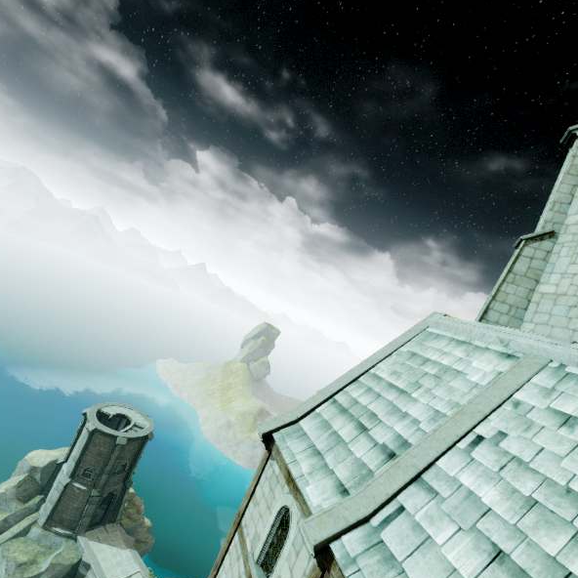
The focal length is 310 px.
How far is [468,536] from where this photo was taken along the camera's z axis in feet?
16.7

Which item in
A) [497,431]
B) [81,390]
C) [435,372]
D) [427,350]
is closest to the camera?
[497,431]

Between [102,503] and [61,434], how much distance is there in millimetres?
38602

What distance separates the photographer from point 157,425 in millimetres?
72436

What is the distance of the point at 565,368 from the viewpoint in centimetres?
707

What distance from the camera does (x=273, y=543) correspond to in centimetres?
812

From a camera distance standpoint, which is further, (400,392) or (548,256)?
(548,256)

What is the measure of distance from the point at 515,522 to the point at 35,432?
3021 inches

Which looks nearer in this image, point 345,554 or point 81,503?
point 345,554

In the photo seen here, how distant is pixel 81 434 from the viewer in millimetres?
31798

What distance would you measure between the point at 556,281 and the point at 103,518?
42941mm

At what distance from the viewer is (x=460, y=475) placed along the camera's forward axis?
602 centimetres

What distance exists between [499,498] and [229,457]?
6856 cm

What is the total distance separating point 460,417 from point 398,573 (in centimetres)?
343

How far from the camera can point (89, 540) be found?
97.3 ft

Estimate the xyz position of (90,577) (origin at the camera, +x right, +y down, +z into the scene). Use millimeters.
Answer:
(-17642, 25692, 27291)

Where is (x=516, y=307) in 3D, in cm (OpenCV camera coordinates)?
(770, 64, 1054)

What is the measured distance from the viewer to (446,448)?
21.6 ft

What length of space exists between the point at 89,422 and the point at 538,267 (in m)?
37.9

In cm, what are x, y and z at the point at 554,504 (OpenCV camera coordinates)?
(426, 347, 496)

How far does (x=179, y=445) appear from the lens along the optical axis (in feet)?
219

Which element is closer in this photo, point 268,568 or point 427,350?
point 268,568

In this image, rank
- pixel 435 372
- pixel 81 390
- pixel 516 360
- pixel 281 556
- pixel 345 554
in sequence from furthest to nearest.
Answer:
pixel 81 390
pixel 435 372
pixel 516 360
pixel 281 556
pixel 345 554
